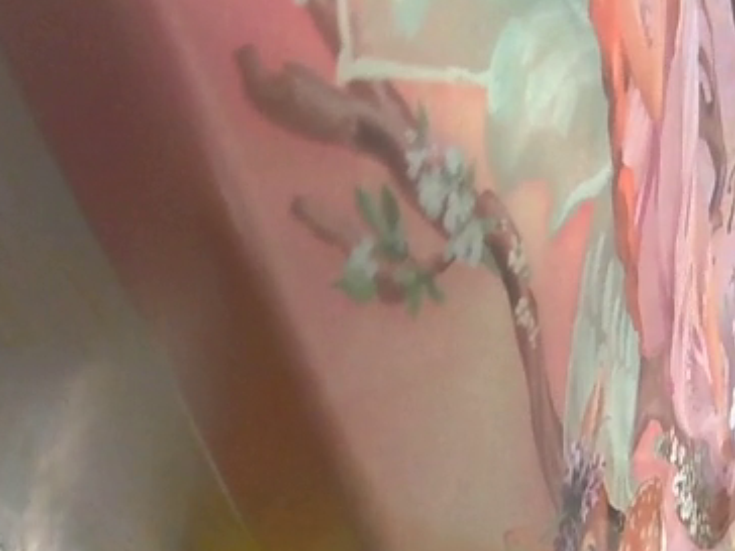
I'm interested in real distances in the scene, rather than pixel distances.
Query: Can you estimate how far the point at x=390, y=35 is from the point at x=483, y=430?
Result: 3.5 cm
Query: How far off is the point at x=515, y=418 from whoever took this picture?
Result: 7.6 cm
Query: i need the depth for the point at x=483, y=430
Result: 7.2 cm
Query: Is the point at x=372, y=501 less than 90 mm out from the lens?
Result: yes
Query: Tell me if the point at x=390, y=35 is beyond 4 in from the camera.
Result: no
